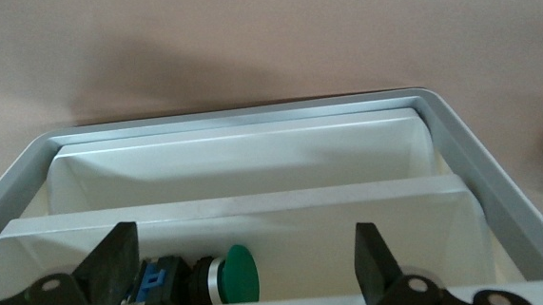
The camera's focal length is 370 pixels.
- the green-capped button @ 204,278 horizontal side vs hand: Left
- fingers to the drawer @ 248,163 forward along the approach axis: 4 inches
